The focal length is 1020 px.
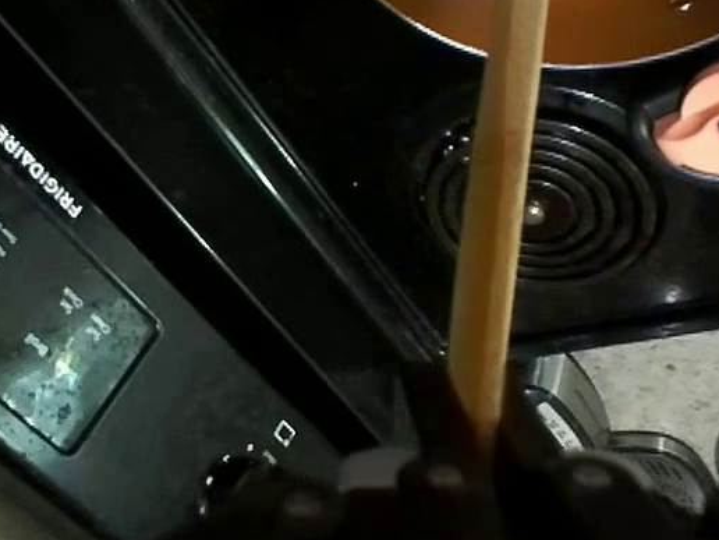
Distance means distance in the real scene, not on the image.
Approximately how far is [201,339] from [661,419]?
489 millimetres

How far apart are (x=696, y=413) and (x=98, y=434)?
22.13 inches

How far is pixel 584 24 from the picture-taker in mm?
470

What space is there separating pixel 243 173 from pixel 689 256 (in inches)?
11.79

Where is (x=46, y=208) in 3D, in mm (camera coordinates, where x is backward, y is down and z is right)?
(-549, -34, -171)

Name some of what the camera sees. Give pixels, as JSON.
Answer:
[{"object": "spatula", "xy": [505, 122]}]

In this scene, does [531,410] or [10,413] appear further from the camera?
[10,413]

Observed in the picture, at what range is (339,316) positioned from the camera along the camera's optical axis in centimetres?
78.2

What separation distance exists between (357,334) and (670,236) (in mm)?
242

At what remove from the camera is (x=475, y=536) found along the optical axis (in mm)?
111

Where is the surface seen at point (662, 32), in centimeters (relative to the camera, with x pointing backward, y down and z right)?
(-44.9, -9.9, 12.6)

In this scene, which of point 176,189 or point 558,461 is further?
point 176,189

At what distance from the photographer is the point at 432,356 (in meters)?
0.843

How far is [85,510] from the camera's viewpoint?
566mm

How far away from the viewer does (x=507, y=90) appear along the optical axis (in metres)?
0.166

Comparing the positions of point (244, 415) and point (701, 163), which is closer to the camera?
point (701, 163)

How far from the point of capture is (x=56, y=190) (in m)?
0.553

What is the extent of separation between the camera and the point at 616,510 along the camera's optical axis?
0.122 m
